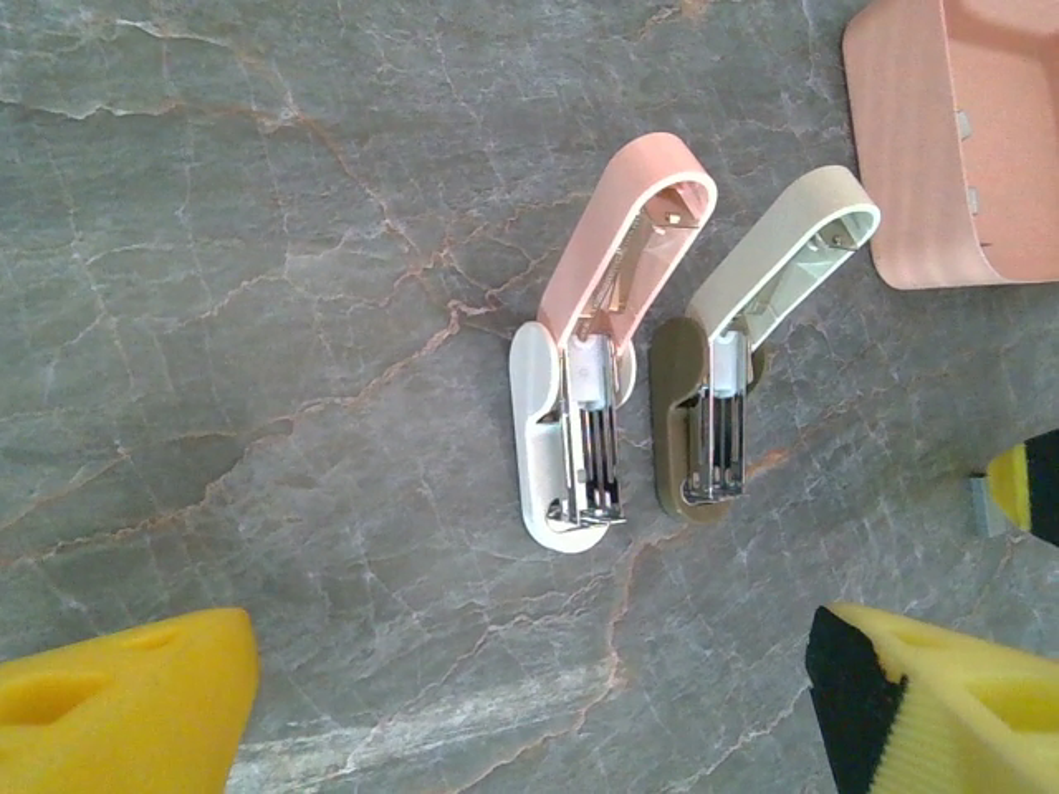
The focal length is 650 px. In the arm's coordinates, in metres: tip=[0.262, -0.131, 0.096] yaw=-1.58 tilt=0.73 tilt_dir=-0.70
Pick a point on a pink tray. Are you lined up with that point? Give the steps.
Pink tray: pixel (952, 149)
Spot straight below the gripper: (368, 560)
Error right in the picture ≈ 0.193 m
Error up in the picture ≈ 0.133 m
Picture right, in the arm's axes = (cos(yaw), sin(yaw)) = (cos(-1.58), sin(-1.58)) = (-0.009, -1.000)
Picture up, in the arm's axes = (-sin(yaw), cos(yaw)) = (1.000, -0.009)
Move = error right × picture right + error up × picture up = 0.193 × (-0.009, -1.000) + 0.133 × (1.000, -0.009) = (0.131, -0.194) m
New position = tip + move = (0.262, -0.131) + (0.131, -0.194) = (0.393, -0.325) m
Distance to move = √(0.131² + (-0.194)²) = 0.234 m
Lined up (within 0.02 m)? 0.234 ≥ 0.02, so no
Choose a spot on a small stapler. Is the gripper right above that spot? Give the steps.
Small stapler: pixel (571, 422)
Spot straight below the gripper: (368, 560)
Error right in the picture ≈ 0.050 m
Error up in the picture ≈ 0.035 m
Picture right, in the arm's axes = (cos(yaw), sin(yaw)) = (cos(-1.58), sin(-1.58)) = (-0.009, -1.000)
Picture up, in the arm's axes = (-sin(yaw), cos(yaw)) = (1.000, -0.009)
Move = error right × picture right + error up × picture up = 0.050 × (-0.009, -1.000) + 0.035 × (1.000, -0.009) = (0.035, -0.050) m
New position = tip + move = (0.262, -0.131) + (0.035, -0.050) = (0.297, -0.181) m
Distance to move = √(0.035² + (-0.050)²) = 0.061 m
Lined up (within 0.02 m)? 0.061 ≥ 0.02, so no
